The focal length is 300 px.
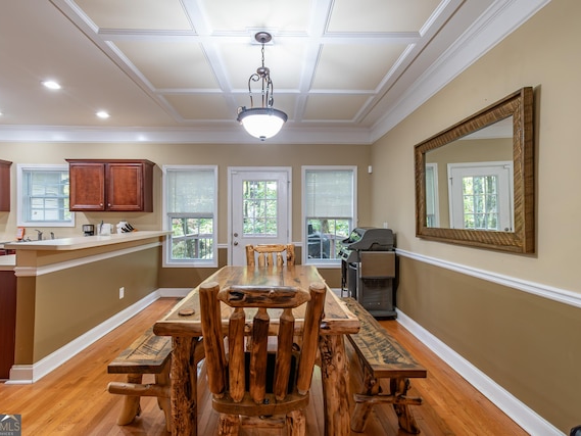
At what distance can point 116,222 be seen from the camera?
4.63 meters

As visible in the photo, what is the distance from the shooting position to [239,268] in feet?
9.22

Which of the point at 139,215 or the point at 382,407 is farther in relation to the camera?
the point at 139,215

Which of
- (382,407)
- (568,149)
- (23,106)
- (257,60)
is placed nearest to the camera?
(568,149)

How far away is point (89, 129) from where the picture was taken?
4555 millimetres

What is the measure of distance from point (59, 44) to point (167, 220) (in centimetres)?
277

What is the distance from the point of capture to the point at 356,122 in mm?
4426

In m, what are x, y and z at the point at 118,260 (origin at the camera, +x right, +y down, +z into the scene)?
(-2.03, 0.51, 3.48)

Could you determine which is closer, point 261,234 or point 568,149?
point 568,149

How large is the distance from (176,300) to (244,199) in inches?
74.1

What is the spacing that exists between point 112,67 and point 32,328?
7.76 ft

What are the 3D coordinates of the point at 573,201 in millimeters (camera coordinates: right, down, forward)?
(1452, -84, 1571)

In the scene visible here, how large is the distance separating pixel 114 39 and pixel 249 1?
46.6 inches

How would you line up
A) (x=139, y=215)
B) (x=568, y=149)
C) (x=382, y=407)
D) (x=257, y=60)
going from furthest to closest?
(x=139, y=215)
(x=257, y=60)
(x=382, y=407)
(x=568, y=149)

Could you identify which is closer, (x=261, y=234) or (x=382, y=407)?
(x=382, y=407)

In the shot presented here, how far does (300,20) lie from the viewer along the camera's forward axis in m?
2.18

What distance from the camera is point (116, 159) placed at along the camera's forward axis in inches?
172

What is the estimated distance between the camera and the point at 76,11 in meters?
2.01

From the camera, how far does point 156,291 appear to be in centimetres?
461

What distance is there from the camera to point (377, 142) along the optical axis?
179 inches

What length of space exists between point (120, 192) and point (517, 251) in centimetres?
472

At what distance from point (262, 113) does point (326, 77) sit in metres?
1.14

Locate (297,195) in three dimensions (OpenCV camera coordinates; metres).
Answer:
(0.11, -0.36, 4.78)
